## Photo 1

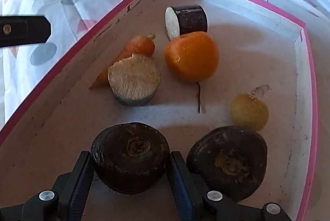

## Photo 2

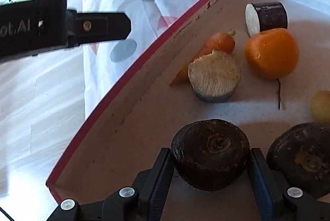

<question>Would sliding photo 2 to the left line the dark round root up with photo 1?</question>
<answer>yes</answer>
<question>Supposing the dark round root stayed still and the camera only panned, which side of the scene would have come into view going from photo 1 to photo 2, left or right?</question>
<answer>left</answer>
